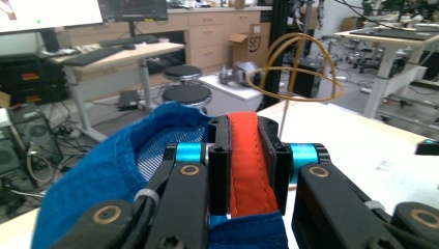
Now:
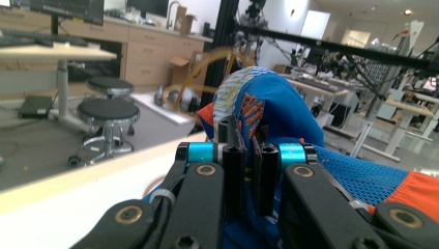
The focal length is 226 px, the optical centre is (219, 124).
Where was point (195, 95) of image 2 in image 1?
[258, 69]
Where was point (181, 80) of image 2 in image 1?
[242, 56]
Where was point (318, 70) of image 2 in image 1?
[401, 14]
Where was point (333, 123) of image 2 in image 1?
[426, 77]
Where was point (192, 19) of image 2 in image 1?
out of view
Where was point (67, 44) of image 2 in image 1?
[144, 43]
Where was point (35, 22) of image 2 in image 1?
[117, 29]
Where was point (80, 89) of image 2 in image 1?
[157, 80]
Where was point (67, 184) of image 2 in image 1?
hidden
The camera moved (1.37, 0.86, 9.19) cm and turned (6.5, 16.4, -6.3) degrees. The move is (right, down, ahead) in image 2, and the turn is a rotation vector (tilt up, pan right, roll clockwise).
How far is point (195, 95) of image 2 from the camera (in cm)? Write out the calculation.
Match in image 1: (258, 69)
Lens distortion: small
Without the rotation = (258, 69) rotated by (-6.5, -16.4, 6.3) degrees = (197, 97)
Disparity in x = 197 - 195 = 2 px, too small to triangulate
Estimated depth ≈ 248.4 cm
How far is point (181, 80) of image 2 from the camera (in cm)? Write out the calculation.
Match in image 1: (242, 56)
Lens distortion: small
Without the rotation = (242, 56) rotated by (-6.5, -16.4, 6.3) degrees = (183, 82)
Disparity in x = 183 - 181 = 2 px, too small to triangulate
Estimated depth ≈ 300.8 cm
